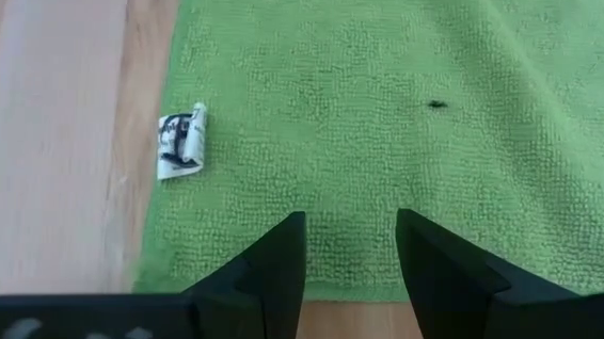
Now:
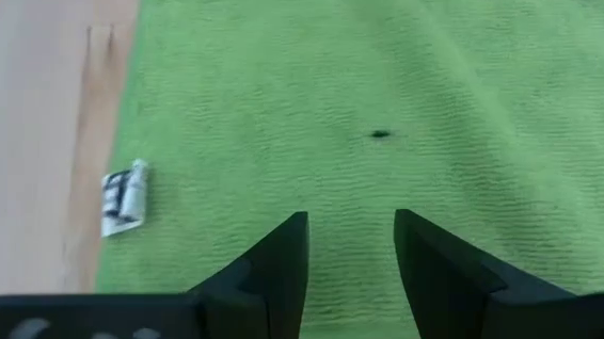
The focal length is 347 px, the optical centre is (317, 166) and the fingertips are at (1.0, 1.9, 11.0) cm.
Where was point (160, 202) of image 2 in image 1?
[218, 150]
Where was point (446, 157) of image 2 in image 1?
[498, 132]
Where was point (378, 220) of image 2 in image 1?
[435, 186]
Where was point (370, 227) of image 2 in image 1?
[428, 192]
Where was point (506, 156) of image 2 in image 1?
[554, 135]
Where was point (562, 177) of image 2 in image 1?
[601, 161]
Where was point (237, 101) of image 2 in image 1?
[295, 57]
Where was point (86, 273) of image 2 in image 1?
[137, 216]
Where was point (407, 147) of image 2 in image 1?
[462, 119]
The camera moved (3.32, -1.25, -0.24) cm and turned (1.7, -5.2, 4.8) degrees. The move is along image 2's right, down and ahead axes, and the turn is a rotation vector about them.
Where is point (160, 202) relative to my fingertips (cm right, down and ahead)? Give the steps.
In image 1: (218, 150)
Lens distortion: small
With the camera's turn undone = (218, 150) rotated by (-1.7, 5.2, -4.8) degrees = (251, 167)
Parallax in x = 251 - 160 = 91 px
Pixels from centre = 251 - 317 = -66 px
Depth = (focal length * move right - pixels from centre * move ahead) / parallax = (347 * 3.32 - (-66) * (-0.24)) / 91 = (1152.04 - 15.84) / 91 = 1136.2 / 91 = 12.5 cm
Right of the camera = (x - centre x) * depth / focal length = (160 - 317) * 12.5 / 347 = -5.7 cm
Down from the camera = (y - centre y) * depth / focal length = (202 - 166) * 12.5 / 347 = 1.3 cm
Offset = (right, down, depth) - fingertips = (-5.7, 1.3, 12.5) - (1.0, 1.9, 11.0) = (-6.7, -0.6, 1.5) cm
Would the fingertips close on that exact spot? no
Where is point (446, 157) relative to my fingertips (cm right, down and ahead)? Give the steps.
In image 1: (498, 132)
Lens distortion: small
With the camera's turn undone = (498, 132) rotated by (-1.7, 5.2, -4.8) degrees = (536, 124)
Parallax in x = 536 - 446 = 90 px
Pixels from centre = 536 - 317 = 219 px
Depth = (focal length * move right - pixels from centre * move ahead) / parallax = (347 * 3.32 - 219 * (-0.24)) / 90 = (1152.04 - (-52.56)) / 90 = 1204.6 / 90 = 13.4 cm
Right of the camera = (x - centre x) * depth / focal length = (446 - 317) * 13.4 / 347 = 5.0 cm
Down from the camera = (y - centre y) * depth / focal length = (157 - 166) * 13.4 / 347 = -0.3 cm
Offset = (right, down, depth) - fingertips = (5.0, -0.3, 13.4) - (1.0, 1.9, 11.0) = (4.0, -2.2, 2.4) cm
Would the fingertips close on that exact spot? no
